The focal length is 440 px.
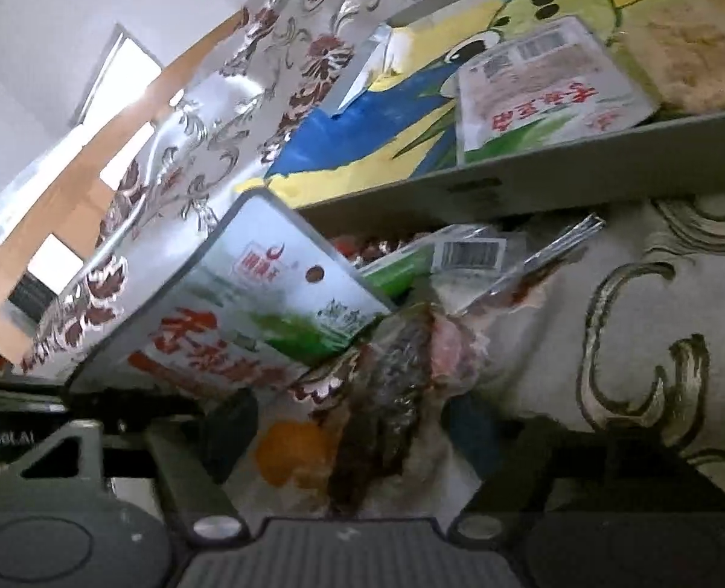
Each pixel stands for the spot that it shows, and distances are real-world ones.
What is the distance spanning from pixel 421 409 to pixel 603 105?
0.489 feet

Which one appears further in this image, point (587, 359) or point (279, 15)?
point (279, 15)

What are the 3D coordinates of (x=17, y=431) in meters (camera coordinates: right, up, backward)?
(-0.111, -0.045, -0.108)

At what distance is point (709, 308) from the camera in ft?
0.30

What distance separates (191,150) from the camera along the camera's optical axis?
518 mm

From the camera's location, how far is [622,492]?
0.06m

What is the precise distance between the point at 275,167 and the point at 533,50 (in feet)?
0.62

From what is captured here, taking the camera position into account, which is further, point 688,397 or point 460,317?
point 460,317

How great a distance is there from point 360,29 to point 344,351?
377 millimetres

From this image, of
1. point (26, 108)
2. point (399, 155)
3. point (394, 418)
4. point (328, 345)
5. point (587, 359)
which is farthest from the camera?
point (26, 108)

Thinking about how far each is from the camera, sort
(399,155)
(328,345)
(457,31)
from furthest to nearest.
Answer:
(457,31) > (399,155) > (328,345)

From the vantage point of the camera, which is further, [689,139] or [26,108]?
[26,108]

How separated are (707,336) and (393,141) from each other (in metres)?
0.24

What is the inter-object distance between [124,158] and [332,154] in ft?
1.71

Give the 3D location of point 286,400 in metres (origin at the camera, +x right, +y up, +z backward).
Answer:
(-0.032, -0.046, -0.187)

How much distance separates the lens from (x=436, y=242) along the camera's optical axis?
19.7cm

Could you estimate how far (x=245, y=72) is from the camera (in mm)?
557

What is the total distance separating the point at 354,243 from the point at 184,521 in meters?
0.18

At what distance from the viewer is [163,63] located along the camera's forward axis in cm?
133.3

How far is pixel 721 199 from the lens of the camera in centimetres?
11.4

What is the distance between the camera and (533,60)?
224 mm

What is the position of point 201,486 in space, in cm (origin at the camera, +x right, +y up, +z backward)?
(-2.6, -3.2, -6.5)

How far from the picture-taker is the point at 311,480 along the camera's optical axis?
0.523 feet
